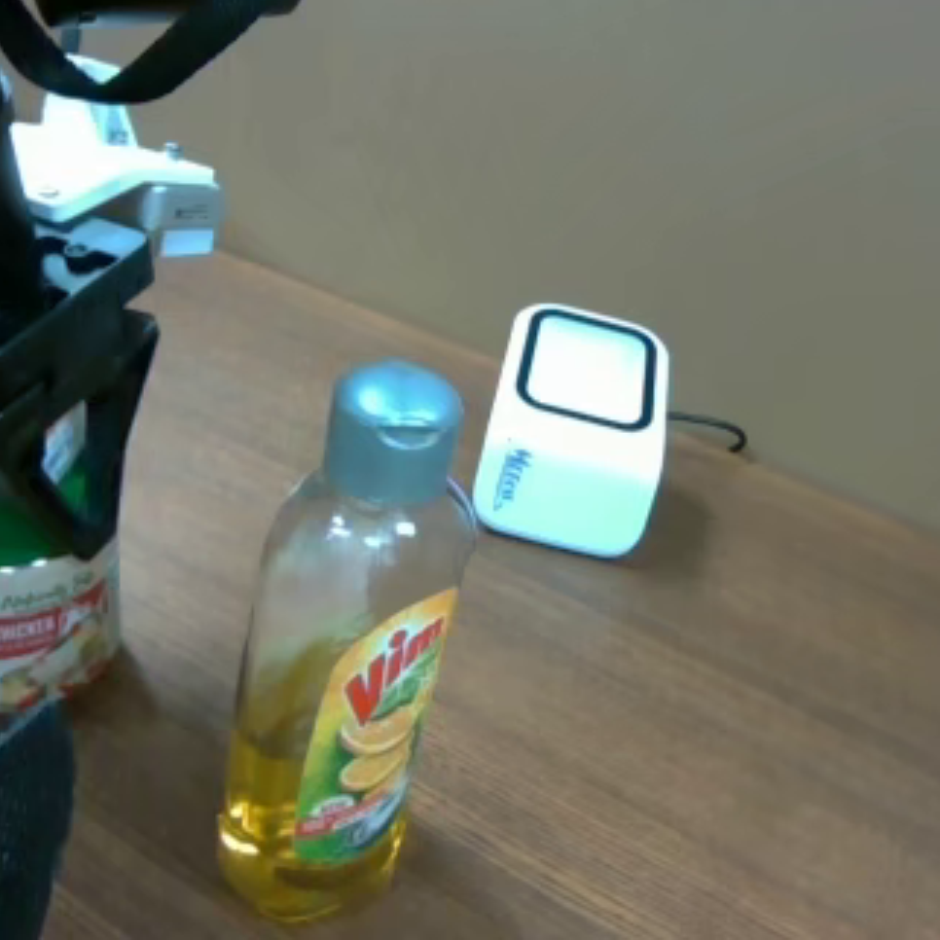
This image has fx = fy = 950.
Prompt: If the yellow dish-soap bottle at (354, 678) were pushed straight away from the scanner at (573, 430), which way would it move from the camera's view, right or left?
Response: Left.

Prompt: If the wrist rolled 180 degrees so the camera is upside down, would the yellow dish-soap bottle at (354, 678) show up to the left or right of the scanner at (573, 430)?
Response: Right.

